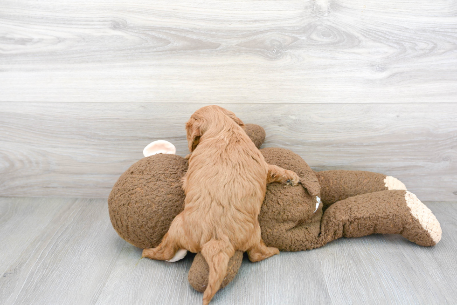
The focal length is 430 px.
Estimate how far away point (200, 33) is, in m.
1.001
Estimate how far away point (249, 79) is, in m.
1.022
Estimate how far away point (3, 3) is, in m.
1.013
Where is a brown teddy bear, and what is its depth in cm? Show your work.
Location: (278, 210)
Edges: (108, 200), (434, 217)
Size in the image = sqrt((434 - 108)^2 + (217 - 200)^2) = 326 px
Actual size: about 68.0 cm
Depth = focal length * actual size / size in the image = 430 * 68.0 / 326 = 89.7 cm
